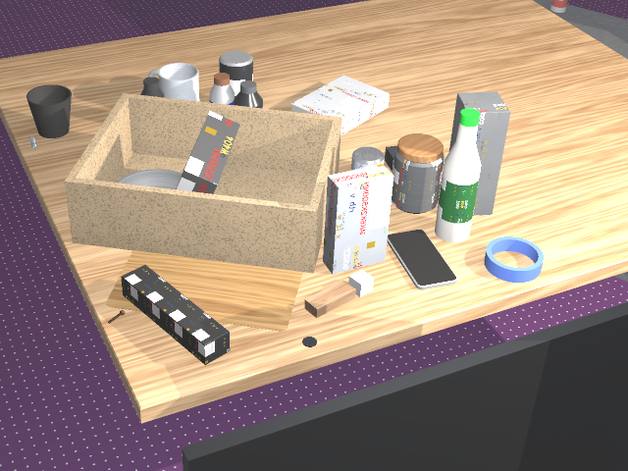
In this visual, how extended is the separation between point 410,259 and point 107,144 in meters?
0.55

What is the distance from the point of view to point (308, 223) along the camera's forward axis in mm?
1509

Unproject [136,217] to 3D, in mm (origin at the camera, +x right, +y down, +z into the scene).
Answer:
(-281, -29, 1553)

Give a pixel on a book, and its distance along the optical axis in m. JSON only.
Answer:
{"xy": [344, 102], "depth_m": 1.963}

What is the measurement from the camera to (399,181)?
168.3 cm

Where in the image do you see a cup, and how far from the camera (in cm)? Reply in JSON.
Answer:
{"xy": [50, 110], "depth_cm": 182.1}

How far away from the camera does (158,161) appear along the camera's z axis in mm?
1811

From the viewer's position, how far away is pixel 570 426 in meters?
1.39

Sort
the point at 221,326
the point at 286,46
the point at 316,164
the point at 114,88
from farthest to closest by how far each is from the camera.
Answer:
the point at 286,46
the point at 114,88
the point at 316,164
the point at 221,326

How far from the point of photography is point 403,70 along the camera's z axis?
216.3cm

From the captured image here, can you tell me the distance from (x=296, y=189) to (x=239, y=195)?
103mm

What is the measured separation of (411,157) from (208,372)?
525 mm

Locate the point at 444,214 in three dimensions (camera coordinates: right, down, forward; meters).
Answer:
(0.216, -0.035, 1.625)

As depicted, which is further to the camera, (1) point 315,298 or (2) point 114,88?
(2) point 114,88

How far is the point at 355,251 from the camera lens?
1.56 m

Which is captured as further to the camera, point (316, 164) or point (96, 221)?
point (316, 164)

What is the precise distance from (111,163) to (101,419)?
0.87 meters

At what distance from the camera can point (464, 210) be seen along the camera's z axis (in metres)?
1.61

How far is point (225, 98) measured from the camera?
1.85 m
